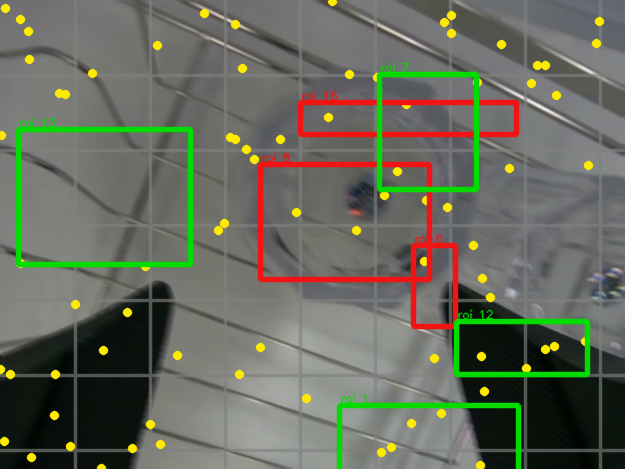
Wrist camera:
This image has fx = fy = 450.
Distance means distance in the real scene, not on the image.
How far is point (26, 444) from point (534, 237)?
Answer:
24.8 cm
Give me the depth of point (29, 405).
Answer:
7.6 cm
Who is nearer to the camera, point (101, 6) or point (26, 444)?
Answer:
Point (26, 444)
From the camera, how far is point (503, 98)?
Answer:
24.3 cm
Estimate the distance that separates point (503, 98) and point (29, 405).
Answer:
24.8 cm
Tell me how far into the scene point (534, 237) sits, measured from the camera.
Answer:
25.0 cm
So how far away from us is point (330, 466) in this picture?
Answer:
24.5 cm
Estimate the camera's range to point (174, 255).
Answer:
22.7 cm
